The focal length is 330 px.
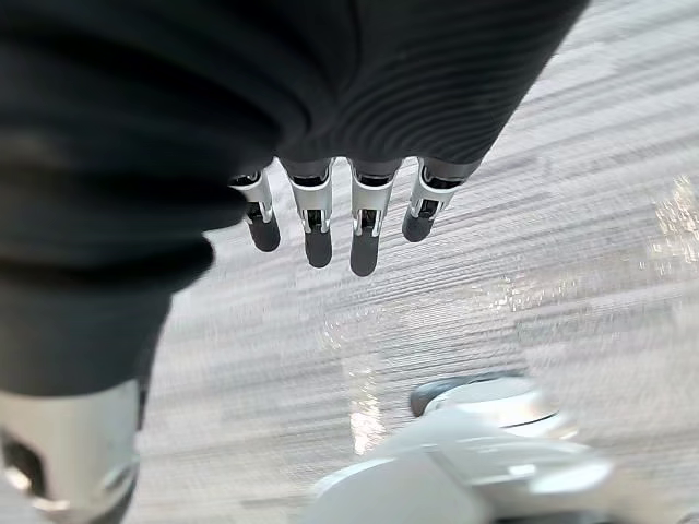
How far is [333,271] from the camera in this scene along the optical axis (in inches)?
24.90

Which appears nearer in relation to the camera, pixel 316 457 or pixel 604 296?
pixel 604 296

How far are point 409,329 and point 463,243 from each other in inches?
6.79

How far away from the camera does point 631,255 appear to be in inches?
18.68

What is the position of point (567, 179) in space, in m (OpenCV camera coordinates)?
(0.357, -0.149, 0.517)

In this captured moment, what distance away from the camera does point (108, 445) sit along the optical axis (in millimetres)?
65

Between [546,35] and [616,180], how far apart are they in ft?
1.974

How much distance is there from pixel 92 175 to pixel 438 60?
1.83 inches

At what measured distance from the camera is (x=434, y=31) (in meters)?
0.041

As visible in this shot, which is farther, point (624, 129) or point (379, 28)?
point (624, 129)

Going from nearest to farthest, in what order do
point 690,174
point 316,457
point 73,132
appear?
point 73,132, point 690,174, point 316,457

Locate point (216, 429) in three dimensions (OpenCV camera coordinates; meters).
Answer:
(-0.262, 0.328, 0.693)

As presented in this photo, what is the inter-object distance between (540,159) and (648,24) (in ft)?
0.904

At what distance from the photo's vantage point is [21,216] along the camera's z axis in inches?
1.48

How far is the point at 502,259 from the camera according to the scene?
0.533 meters

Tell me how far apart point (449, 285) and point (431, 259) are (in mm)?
54

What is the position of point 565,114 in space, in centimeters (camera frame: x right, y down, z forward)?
(36.5, -26.1, 53.2)

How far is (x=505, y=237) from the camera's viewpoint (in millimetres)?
536

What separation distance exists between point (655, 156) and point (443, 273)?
348mm

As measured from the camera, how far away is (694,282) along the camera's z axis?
1.447ft

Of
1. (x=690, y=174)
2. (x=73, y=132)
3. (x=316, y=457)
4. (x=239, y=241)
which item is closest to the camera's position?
(x=73, y=132)

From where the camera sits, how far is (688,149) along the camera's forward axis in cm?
46.0

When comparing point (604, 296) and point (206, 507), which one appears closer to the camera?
point (604, 296)
